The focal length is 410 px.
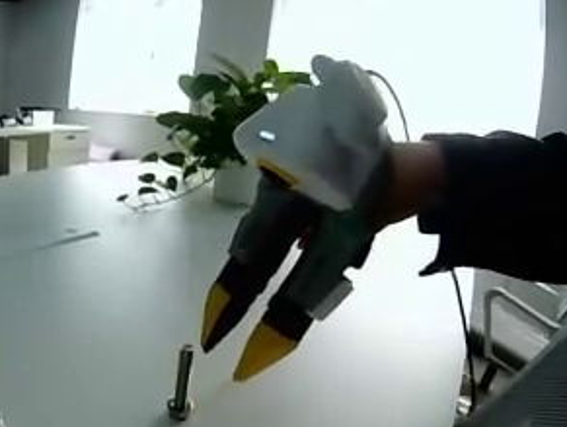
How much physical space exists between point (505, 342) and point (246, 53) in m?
2.44

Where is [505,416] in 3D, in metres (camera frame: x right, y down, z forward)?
(0.203, 0.152, 0.289)

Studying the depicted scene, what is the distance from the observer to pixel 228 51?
9.553ft

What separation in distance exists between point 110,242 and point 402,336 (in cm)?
44.7

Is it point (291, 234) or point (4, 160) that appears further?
point (4, 160)

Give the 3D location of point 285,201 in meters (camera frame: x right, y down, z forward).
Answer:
(0.001, -0.008, 0.271)

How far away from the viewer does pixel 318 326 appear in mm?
469

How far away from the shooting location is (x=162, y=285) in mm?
485

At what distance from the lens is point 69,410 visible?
0.24 m

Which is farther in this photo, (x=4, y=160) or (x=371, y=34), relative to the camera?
(x=4, y=160)

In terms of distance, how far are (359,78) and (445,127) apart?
8.291 feet

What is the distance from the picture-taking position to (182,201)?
93.7 cm

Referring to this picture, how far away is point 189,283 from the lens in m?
0.51

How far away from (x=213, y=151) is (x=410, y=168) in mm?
670

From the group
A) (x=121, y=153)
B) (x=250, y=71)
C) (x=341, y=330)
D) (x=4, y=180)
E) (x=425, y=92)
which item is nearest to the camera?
(x=341, y=330)

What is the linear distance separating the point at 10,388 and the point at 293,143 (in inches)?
10.61

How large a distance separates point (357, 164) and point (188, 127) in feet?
2.34

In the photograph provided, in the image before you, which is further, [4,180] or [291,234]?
[4,180]

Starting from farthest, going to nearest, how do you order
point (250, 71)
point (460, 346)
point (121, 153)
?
point (121, 153) → point (250, 71) → point (460, 346)

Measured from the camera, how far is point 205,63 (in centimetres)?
300.3

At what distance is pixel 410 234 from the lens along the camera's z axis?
116.6cm

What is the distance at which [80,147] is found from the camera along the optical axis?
3.21 metres

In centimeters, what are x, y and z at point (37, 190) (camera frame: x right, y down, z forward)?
(-57.3, -8.3, 86.3)
